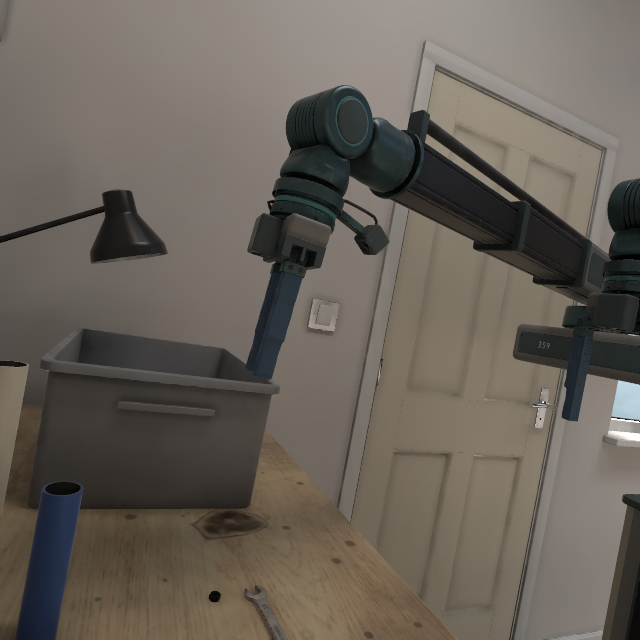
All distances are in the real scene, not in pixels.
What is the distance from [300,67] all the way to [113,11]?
0.454m

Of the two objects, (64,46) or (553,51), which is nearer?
(64,46)

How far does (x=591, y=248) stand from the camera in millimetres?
817

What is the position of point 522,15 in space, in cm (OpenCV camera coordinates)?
(66.7, -100.3, 146.3)

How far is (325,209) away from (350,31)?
3.561 feet

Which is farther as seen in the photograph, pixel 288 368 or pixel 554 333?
pixel 288 368

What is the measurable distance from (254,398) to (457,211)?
362 mm

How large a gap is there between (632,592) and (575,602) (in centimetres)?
106.1

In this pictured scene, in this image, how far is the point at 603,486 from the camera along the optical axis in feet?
5.961

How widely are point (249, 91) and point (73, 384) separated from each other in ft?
2.981

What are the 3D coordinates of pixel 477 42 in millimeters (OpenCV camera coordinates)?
(497, -876, 1402)

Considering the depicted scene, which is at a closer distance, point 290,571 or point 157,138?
point 290,571

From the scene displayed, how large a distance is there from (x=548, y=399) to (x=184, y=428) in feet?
4.905

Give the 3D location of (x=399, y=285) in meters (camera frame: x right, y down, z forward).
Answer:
(0.244, -0.106, 1.363)

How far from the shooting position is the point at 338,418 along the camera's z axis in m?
1.314

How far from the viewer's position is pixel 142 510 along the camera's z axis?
22.47 inches

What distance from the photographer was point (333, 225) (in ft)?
1.385

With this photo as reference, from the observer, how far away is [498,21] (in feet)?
4.681

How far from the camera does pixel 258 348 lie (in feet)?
1.439

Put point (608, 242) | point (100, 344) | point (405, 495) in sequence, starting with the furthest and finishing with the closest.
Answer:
point (608, 242) > point (405, 495) > point (100, 344)

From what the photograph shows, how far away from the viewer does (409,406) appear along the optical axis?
1413 mm

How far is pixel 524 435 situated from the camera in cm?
162.2

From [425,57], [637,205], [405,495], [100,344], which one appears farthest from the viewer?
[405,495]
